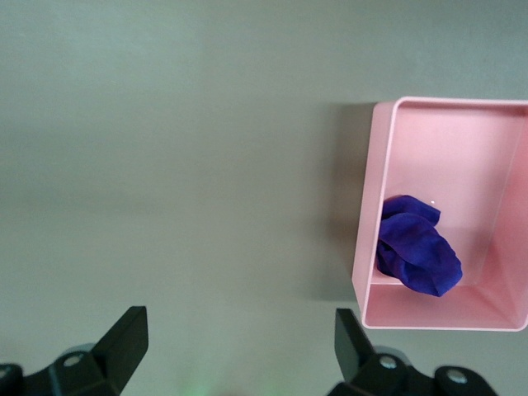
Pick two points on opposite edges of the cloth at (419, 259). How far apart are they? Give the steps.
Real size ≈ 13.1 cm
Edges: (415, 290), (428, 205)
Apparent size = √((428 - 415)² + (290 - 205)²) = 86 px
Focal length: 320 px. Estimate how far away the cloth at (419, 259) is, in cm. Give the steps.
Distance = focal length · real size / apparent size = 320 · 13.1 / 86 = 48.7 cm
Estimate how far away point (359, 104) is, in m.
0.453
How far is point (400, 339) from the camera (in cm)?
59.0
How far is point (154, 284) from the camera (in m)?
0.550
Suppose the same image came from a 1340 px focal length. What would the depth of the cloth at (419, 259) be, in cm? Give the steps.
Distance = focal length · real size / apparent size = 1340 · 13.1 / 86 = 204.1 cm
